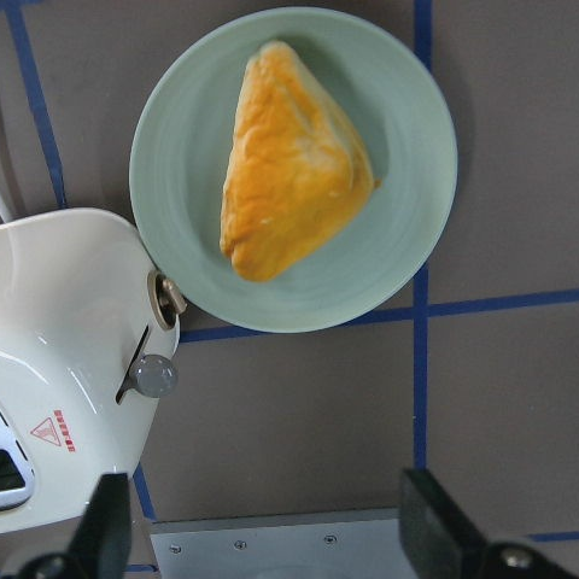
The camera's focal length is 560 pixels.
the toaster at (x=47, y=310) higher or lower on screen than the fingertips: higher
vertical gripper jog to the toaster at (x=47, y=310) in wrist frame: up: 4 centimeters
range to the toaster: 26 centimeters
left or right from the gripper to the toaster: left
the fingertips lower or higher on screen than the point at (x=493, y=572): higher
